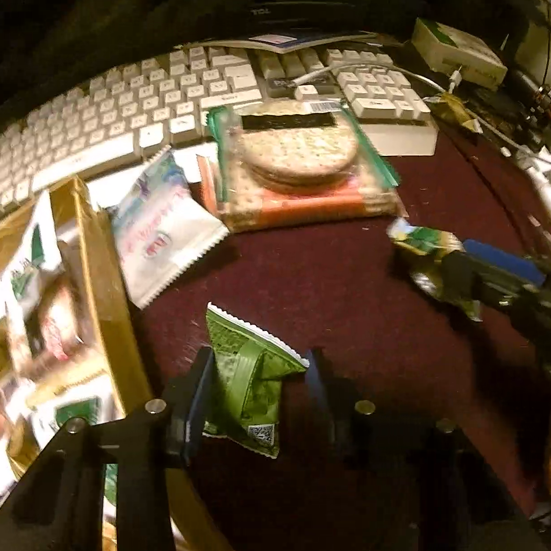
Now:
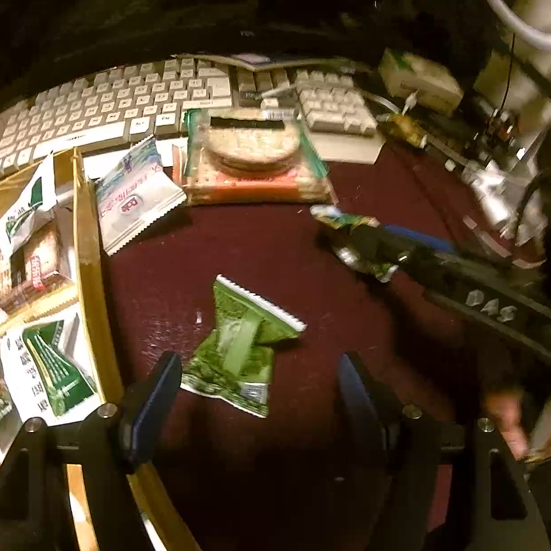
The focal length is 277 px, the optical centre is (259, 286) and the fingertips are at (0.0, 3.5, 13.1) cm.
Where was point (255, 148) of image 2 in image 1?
[307, 155]
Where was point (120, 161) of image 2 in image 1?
[134, 184]
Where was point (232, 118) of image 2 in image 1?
[268, 114]
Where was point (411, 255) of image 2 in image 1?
[514, 301]
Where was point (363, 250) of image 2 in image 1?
[449, 279]
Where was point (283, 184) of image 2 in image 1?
[346, 199]
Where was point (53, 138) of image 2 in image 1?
[52, 164]
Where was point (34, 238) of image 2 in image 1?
[45, 297]
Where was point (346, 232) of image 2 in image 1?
[429, 257]
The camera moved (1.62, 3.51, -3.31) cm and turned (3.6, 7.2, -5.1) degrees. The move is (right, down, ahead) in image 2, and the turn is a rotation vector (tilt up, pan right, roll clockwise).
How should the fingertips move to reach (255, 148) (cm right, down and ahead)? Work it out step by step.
Match in image 1: (307, 155)
Lens distortion: too large to triangulate
Estimated depth ≈ 17.2 cm
Right of the camera ≈ -0.2 cm
Down from the camera ≈ -9.4 cm
Offset = (right, down, depth) - fingertips = (-0.2, -9.4, 17.2) - (0.0, 3.5, 13.1) = (-0.2, -12.9, 4.1) cm
Is that point where the fingertips would close? no
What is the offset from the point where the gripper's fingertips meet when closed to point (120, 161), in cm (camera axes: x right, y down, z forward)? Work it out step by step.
Match in image 1: (134, 184)
Lens distortion: too large to triangulate
Estimated depth ≈ 19.3 cm
Right of the camera ≈ -11.6 cm
Down from the camera ≈ -10.4 cm
Offset = (right, down, depth) - fingertips = (-11.6, -10.4, 19.3) - (0.0, 3.5, 13.1) = (-11.6, -13.9, 6.2) cm
Is that point where the fingertips would close? no
